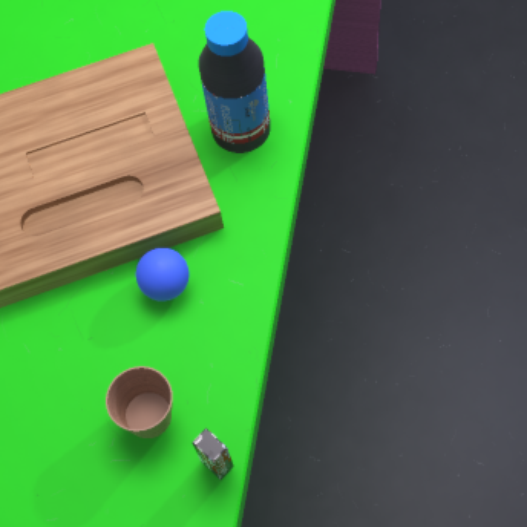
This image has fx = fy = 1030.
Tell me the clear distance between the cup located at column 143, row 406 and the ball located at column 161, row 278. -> 63 millimeters
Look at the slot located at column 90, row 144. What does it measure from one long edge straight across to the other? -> 26 millimeters
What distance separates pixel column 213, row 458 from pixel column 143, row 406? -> 90 millimeters
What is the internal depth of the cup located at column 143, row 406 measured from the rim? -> 37 millimeters
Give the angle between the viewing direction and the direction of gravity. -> 25 deg
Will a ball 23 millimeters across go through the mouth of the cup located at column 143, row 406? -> yes
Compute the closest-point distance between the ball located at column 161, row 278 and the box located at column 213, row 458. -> 114 millimeters
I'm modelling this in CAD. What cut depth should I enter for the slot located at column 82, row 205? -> 8 millimeters
